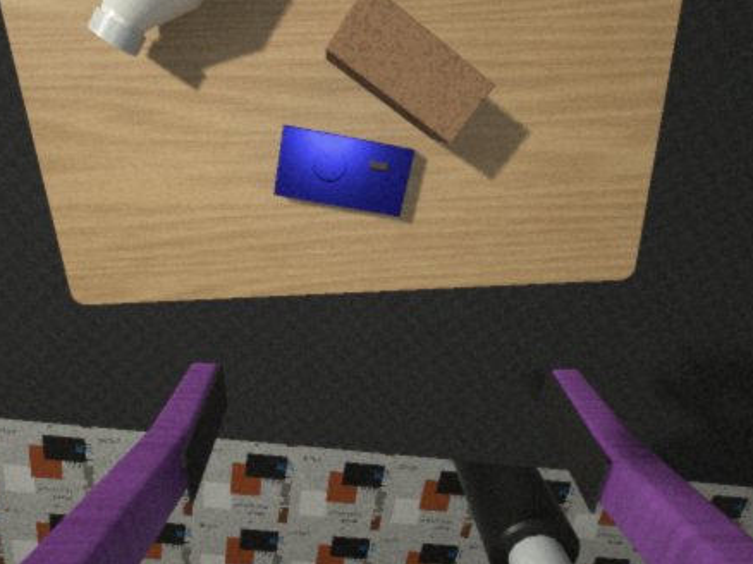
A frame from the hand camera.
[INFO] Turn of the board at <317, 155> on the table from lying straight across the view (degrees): 12
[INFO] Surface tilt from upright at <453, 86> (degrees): 90
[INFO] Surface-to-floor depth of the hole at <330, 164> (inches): 0.4
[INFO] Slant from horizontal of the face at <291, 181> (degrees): 0
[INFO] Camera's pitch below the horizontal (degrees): 68
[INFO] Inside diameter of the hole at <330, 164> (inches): 1.0
